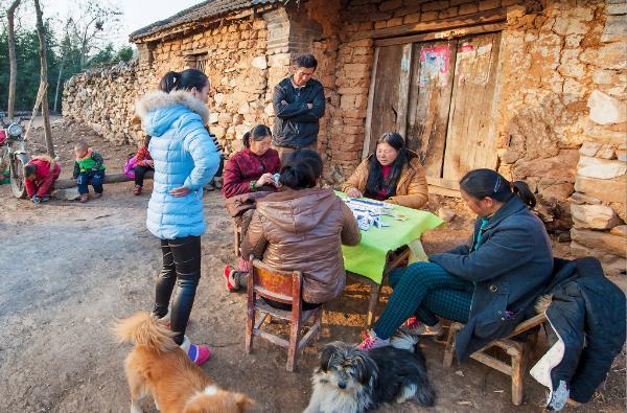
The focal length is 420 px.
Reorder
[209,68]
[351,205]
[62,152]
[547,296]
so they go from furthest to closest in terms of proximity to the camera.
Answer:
[62,152]
[209,68]
[351,205]
[547,296]

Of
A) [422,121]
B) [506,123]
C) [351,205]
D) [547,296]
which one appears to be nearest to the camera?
[547,296]

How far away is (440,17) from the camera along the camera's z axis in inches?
232

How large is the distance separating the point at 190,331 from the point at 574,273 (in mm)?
2621

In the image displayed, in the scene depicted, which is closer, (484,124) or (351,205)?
(351,205)

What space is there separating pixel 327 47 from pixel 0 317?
5.67m

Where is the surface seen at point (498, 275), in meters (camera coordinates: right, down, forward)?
(1.09, 0.40, 2.45)

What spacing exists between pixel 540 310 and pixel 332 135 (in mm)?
5261

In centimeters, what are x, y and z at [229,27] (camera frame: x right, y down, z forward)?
(-156, -331, 775)

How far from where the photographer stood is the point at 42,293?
3.67 metres

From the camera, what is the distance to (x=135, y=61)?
39.0 feet

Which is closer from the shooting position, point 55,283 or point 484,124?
point 55,283

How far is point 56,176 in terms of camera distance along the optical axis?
21.9 feet

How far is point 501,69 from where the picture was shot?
5449 millimetres

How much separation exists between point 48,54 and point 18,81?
247 cm

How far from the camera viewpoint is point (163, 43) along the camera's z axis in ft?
32.6

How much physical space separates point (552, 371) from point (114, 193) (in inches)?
275

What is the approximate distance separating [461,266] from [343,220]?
77 cm

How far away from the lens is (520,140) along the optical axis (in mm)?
5082

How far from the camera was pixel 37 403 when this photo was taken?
244cm

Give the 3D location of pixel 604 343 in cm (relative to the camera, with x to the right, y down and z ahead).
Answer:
(149, 70, 214)

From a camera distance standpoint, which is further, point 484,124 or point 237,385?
point 484,124

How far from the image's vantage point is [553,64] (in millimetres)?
4742
